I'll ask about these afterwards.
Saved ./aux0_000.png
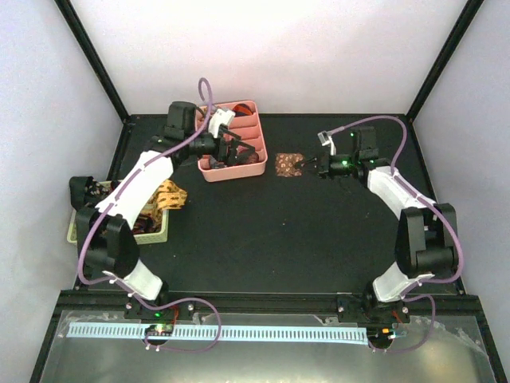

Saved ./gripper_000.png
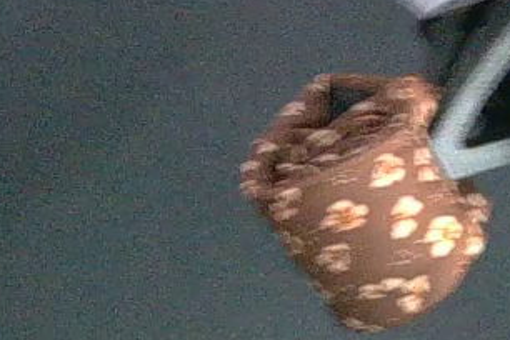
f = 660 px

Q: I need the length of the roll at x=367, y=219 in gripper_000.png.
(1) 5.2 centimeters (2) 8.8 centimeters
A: 2
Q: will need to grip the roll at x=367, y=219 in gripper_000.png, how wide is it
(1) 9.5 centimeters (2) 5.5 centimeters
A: 2
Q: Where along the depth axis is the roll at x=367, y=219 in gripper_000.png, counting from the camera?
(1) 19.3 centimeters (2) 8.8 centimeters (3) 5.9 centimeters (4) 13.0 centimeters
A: 1
